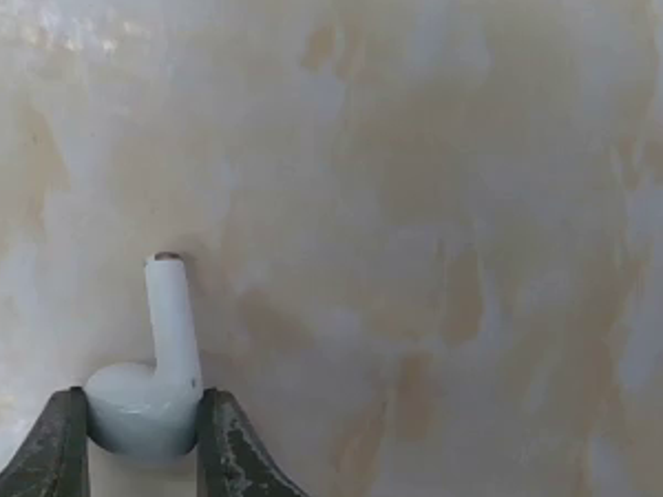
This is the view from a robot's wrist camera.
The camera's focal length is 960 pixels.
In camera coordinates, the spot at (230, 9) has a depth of 14.5 cm.
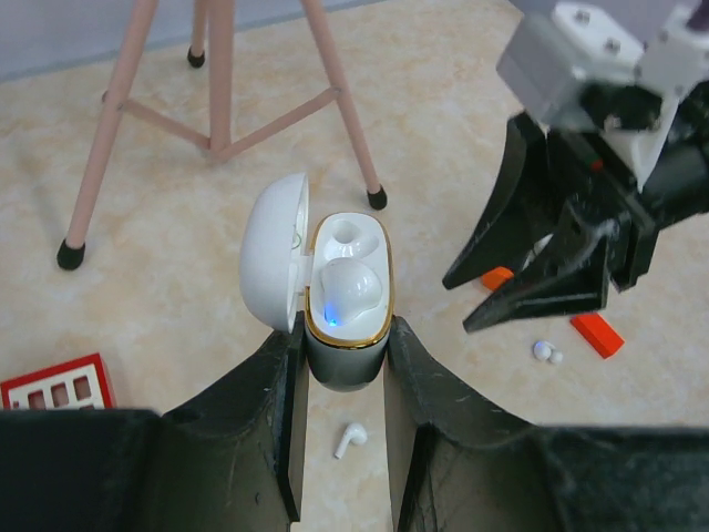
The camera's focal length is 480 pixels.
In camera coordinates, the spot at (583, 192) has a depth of 22.1 cm.
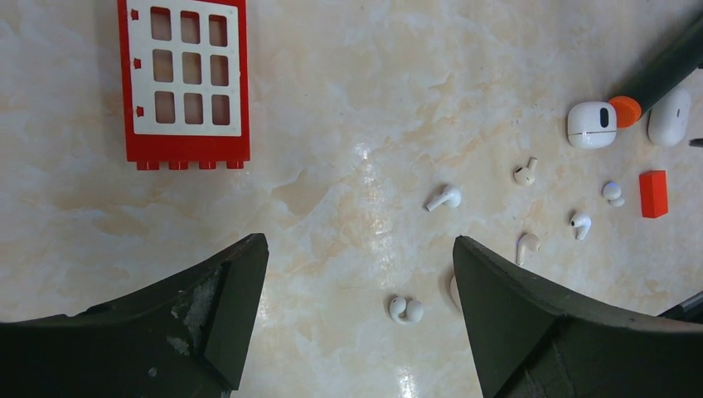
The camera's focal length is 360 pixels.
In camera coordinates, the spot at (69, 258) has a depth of 20.8 cm.
